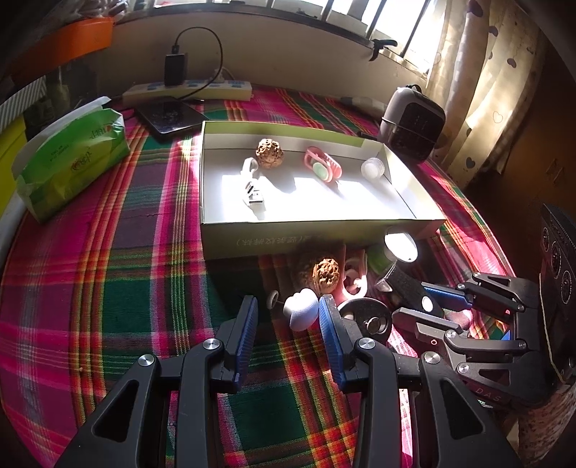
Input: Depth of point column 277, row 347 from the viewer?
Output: Maybe 123 mm.
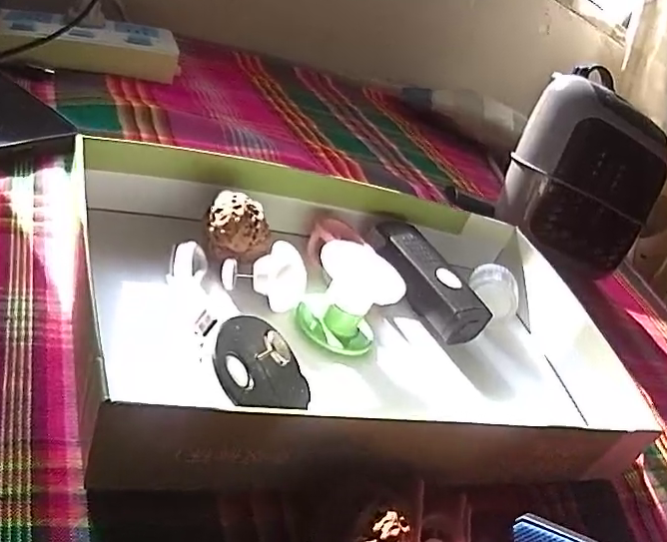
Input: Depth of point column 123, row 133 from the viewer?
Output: Maybe 327 mm.
